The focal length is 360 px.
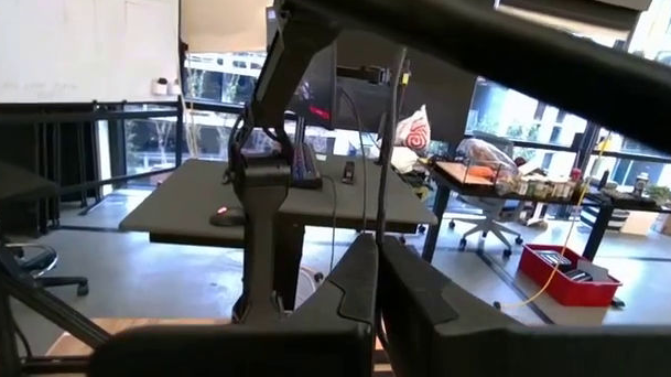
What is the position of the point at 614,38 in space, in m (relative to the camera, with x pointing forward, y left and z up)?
(3.427, -2.763, 1.491)

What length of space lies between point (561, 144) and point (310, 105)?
11.934 feet

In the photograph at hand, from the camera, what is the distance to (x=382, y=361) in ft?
2.315

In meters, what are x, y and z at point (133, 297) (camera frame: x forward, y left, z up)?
(1.945, 1.095, -0.590)

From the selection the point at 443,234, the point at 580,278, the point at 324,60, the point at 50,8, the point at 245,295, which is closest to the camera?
the point at 245,295

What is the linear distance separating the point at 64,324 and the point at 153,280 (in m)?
1.748

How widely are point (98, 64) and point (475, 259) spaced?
309.7cm

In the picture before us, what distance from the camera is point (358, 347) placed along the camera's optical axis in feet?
0.112

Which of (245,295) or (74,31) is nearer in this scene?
(245,295)

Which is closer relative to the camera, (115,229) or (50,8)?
(50,8)

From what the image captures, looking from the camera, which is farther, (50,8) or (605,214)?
(605,214)

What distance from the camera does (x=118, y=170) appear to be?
2.878 metres

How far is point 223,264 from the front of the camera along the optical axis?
2378 millimetres

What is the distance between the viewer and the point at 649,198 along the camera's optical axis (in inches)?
91.10

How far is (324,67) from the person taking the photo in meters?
0.932

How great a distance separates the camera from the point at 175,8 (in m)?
2.620

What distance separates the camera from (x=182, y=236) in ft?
2.773

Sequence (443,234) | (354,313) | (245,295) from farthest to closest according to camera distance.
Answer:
(443,234) → (245,295) → (354,313)

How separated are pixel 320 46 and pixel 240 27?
2843 mm

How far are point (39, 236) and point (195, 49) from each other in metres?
1.737

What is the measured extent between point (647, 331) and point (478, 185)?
217.0 cm

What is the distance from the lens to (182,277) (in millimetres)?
2174

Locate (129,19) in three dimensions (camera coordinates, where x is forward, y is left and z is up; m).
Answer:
(2.380, 1.371, 1.126)
